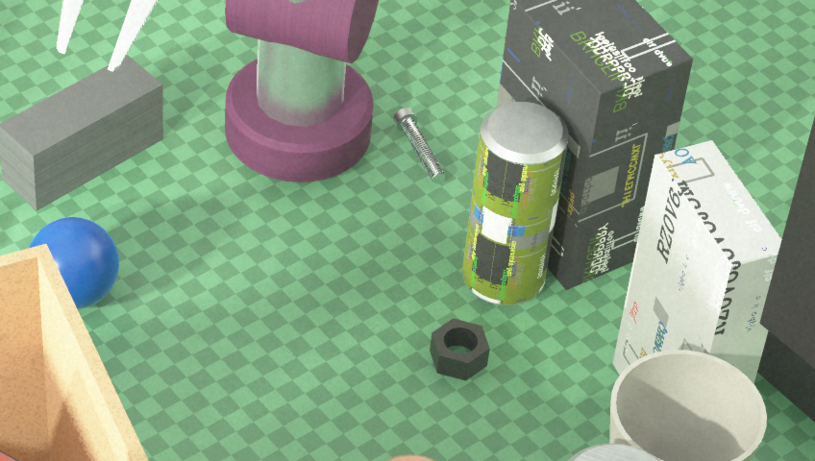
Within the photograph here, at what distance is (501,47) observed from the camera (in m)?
1.686

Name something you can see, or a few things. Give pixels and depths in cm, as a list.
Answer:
- block [81, 133]: 153.2 cm
- bolt [418, 143]: 159.8 cm

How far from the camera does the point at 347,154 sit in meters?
1.574

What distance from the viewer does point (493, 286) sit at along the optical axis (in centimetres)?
150.3

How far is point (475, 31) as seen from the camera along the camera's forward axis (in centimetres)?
169.6

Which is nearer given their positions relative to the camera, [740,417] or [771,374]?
[740,417]

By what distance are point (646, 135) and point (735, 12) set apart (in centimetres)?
29.9

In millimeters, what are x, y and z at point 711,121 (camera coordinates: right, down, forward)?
(208, -75, 1649)

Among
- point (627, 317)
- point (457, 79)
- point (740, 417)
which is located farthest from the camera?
point (457, 79)

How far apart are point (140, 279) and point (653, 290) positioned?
328 mm

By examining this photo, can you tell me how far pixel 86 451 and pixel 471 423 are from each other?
0.294 m

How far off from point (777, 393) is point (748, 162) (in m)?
0.201

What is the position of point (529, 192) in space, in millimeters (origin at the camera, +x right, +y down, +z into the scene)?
(73, -23, 1440)

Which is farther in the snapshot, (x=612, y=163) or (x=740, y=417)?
(x=612, y=163)

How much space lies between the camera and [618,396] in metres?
1.334

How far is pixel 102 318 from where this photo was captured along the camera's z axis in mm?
1488

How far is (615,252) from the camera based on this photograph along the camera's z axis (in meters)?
1.532

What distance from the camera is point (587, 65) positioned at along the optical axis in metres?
1.422
